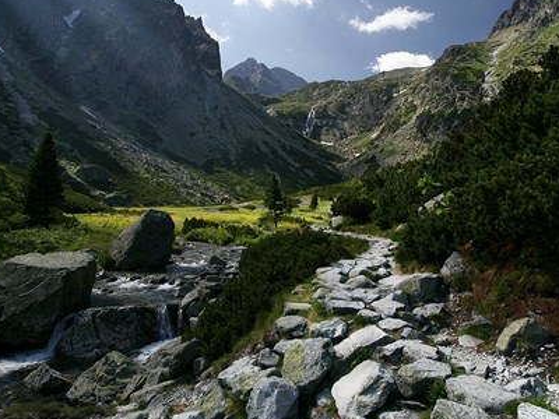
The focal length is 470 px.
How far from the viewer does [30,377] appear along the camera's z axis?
600 inches

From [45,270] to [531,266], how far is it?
59.8 feet

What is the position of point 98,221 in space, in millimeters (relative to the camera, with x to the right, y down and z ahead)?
(-18603, 1229, 50479)

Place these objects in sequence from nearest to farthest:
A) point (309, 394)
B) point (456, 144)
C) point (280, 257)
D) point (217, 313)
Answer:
1. point (309, 394)
2. point (217, 313)
3. point (280, 257)
4. point (456, 144)

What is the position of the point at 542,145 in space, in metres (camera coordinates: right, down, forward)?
(7.55, -1.82, 13.08)

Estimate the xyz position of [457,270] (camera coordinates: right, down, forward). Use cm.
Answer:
(491, 167, 1275)

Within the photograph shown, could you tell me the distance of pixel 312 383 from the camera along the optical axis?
30.3ft

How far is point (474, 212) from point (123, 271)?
23.5 metres

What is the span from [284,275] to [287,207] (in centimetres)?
5677

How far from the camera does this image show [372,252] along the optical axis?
20156 mm

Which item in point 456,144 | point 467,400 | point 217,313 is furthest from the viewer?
point 456,144

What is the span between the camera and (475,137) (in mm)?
23316

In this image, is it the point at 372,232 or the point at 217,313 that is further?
the point at 372,232

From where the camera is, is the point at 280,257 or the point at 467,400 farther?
the point at 280,257

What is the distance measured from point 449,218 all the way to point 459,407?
8.17 meters

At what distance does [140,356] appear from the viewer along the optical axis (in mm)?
17527

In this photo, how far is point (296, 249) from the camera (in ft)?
64.0

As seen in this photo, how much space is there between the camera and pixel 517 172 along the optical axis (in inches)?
448

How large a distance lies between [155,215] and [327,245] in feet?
57.3

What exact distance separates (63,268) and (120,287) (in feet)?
20.9

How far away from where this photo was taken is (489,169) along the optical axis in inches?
620

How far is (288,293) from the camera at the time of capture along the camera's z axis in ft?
49.7

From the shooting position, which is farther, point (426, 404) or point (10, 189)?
point (10, 189)
